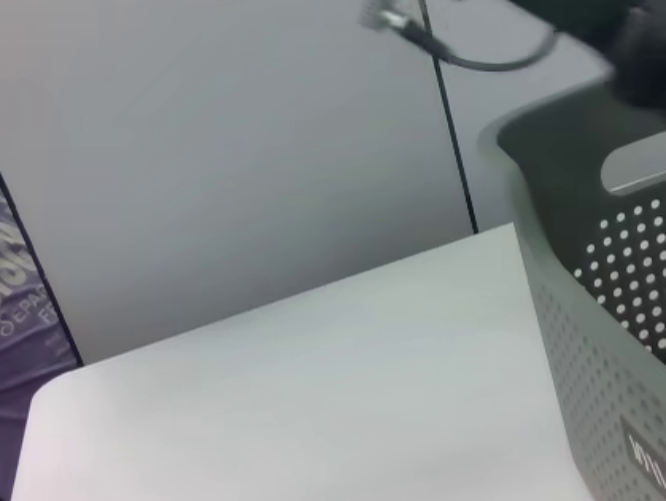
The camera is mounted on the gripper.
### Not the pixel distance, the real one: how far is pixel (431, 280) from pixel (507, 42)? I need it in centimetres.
About 22.3 cm

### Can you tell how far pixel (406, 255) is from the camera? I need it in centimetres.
About 89.7 cm

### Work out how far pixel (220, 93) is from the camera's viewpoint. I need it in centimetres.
About 81.6 cm

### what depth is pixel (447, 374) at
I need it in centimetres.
About 64.0 cm

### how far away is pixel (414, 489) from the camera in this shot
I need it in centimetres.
About 54.7 cm

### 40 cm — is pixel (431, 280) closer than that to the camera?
No

